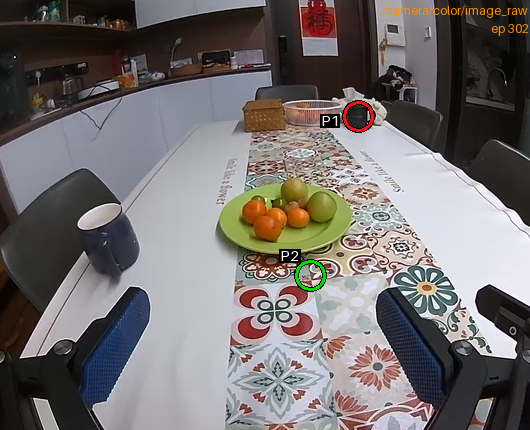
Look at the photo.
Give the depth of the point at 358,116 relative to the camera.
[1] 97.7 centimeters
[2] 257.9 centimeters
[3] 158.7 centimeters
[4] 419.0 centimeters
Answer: [1] 97.7 centimeters
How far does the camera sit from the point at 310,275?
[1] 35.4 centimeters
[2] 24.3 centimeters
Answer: [1] 35.4 centimeters
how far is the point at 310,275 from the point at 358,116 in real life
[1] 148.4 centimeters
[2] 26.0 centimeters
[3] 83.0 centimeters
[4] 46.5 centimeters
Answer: [3] 83.0 centimeters
